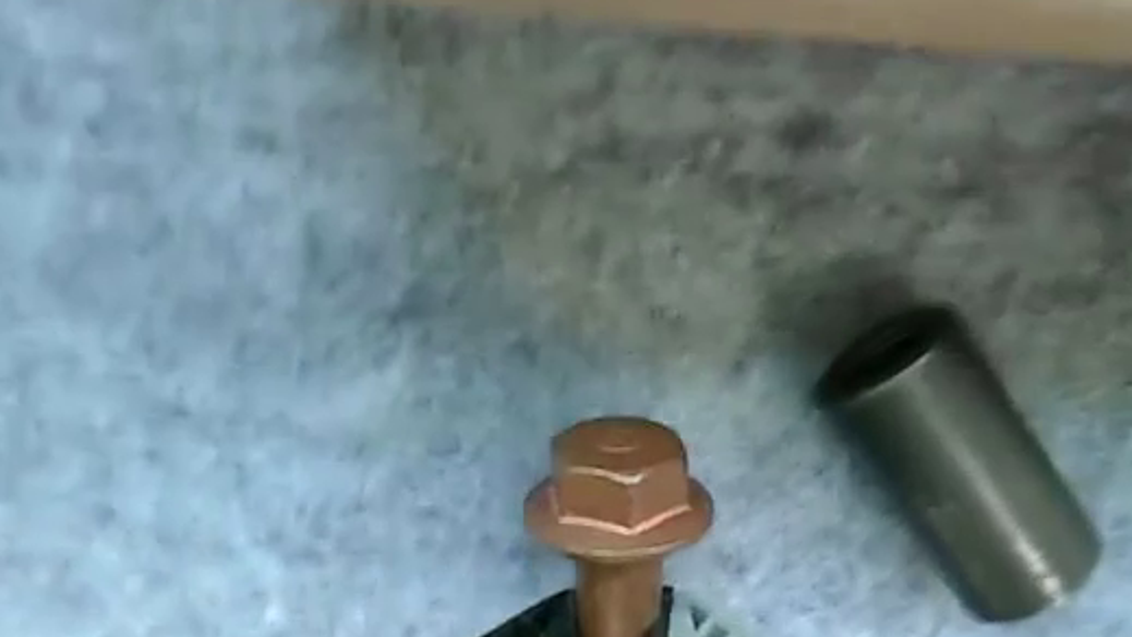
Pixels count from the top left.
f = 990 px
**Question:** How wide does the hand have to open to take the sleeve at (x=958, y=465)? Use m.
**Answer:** ~0.016 m.

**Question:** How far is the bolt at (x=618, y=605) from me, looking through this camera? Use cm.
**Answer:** ~11.0 cm.

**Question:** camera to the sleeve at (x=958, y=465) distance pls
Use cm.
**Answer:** ~10.3 cm.

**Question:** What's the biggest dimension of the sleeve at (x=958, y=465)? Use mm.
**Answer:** ~36 mm.

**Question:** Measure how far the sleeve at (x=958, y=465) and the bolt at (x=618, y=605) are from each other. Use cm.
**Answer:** ~4.0 cm.

